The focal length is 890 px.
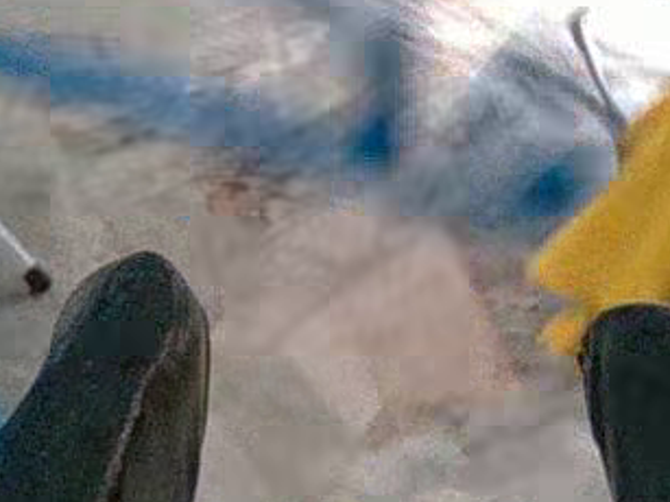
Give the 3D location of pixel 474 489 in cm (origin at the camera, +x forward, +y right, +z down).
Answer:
(100.6, 16.1, 27.8)

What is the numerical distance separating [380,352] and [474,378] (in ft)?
0.417

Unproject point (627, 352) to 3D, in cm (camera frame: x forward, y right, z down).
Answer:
(9.6, 3.2, 1.1)

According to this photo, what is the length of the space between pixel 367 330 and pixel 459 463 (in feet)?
0.713

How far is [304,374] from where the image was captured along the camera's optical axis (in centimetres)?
106.9

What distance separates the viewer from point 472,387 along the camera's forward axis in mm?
1121

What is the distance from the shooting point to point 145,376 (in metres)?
0.073

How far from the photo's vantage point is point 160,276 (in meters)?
0.098

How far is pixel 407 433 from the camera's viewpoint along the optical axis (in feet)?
3.421

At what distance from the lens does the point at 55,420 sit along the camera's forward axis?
0.215ft

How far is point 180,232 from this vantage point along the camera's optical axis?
119.8 cm

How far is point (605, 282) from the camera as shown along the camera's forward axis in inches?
29.25

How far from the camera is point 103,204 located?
1.204 metres

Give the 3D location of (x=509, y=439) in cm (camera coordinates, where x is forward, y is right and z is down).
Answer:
(107.2, 21.4, 23.3)
